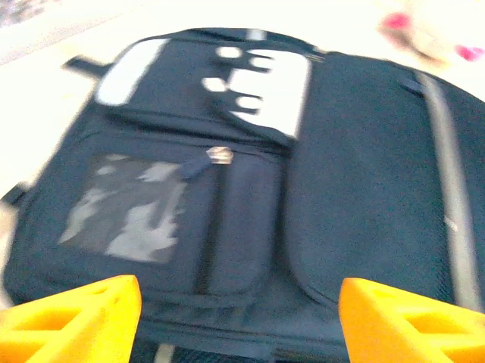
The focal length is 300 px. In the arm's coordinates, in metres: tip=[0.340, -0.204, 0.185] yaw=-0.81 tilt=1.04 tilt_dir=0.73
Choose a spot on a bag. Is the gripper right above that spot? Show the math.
Bag: at (245, 169)
Going straight down, the gripper lands at: (230, 333)
Gap right in the picture: about 0.008 m
Gap up in the picture: about 0.107 m
Picture right, in the arm's axes = (cos(yaw), sin(yaw)) = (cos(-0.81), sin(-0.81)) = (0.689, -0.724)
Picture up, in the arm's axes = (-sin(yaw), cos(yaw)) = (0.724, 0.689)
Move = gap right * picture right + gap up * picture up = 0.008 * (0.689, -0.724) + 0.107 * (0.724, 0.689) = (0.083, 0.068) m
New position = tip + move = (0.340, -0.204) + (0.083, 0.068) = (0.423, -0.136) m
Distance to move = sqrt(0.083^2 + 0.068^2) = 0.107 m
Lined up (within 0.02 m)? 0.107 >= 0.02, so no
